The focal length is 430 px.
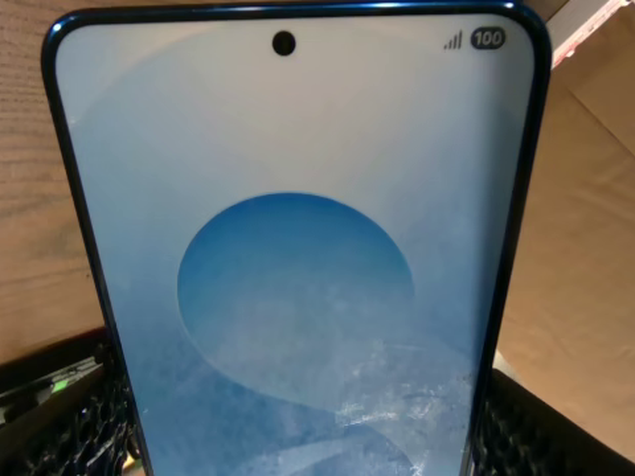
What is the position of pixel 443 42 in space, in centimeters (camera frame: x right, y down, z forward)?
(1.8, -2.8, 6.1)

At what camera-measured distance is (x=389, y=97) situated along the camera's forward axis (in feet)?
0.212

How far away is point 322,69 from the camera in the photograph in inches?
2.49

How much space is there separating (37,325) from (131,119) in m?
0.289

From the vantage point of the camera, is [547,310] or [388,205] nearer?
[388,205]

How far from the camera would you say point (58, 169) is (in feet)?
0.588

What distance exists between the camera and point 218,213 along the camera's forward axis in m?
0.072

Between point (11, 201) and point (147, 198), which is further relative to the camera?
point (11, 201)

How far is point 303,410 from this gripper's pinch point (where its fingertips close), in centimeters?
0.8

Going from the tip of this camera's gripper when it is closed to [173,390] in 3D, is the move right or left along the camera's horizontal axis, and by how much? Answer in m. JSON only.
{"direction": "left", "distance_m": 0.026}

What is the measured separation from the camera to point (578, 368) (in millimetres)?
840

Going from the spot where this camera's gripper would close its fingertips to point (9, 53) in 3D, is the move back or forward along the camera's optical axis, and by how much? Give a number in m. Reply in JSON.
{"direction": "forward", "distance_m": 0.031}

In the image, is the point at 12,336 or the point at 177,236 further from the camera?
the point at 12,336

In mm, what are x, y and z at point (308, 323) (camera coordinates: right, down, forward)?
(-2, 16, 80)

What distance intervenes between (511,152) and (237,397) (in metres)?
0.068

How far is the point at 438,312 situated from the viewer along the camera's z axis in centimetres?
7.7

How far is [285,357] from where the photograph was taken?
0.271 ft

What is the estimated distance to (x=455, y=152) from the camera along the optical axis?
0.067 m

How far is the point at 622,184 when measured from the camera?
0.741 metres

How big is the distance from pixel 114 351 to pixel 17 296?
0.209 meters

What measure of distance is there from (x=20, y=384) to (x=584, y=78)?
34.99 inches

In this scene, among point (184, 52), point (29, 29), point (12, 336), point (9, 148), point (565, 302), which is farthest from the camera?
point (565, 302)

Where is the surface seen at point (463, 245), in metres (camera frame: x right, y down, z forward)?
(0.024, 0.001, 0.072)

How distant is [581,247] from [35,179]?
2.846ft

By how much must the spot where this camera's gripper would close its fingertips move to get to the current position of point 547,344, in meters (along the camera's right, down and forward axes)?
(0.463, 0.180, 0.773)

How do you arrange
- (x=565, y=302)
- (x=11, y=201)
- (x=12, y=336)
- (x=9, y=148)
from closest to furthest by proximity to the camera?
(x=9, y=148) < (x=11, y=201) < (x=12, y=336) < (x=565, y=302)
